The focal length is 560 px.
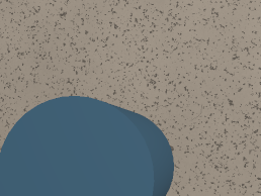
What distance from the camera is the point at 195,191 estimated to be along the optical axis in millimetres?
227

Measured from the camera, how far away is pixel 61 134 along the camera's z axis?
0.520 feet

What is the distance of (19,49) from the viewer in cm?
24.2

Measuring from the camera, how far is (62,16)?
240 mm

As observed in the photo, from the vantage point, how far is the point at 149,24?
23.5 centimetres

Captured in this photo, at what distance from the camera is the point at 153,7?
235mm

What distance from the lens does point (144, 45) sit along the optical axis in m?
0.234
